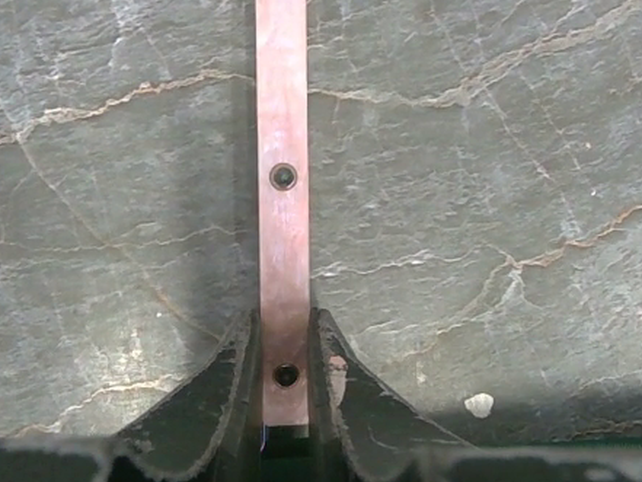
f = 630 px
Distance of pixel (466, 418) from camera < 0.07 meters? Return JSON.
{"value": false}
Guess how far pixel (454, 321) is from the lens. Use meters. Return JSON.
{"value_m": 0.158}
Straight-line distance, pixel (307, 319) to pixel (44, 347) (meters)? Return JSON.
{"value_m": 0.063}
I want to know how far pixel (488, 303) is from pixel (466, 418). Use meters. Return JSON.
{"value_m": 0.030}
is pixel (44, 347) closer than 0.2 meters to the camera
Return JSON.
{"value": true}
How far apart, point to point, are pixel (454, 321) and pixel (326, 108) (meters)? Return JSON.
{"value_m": 0.061}
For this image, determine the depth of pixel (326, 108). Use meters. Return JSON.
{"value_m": 0.152}
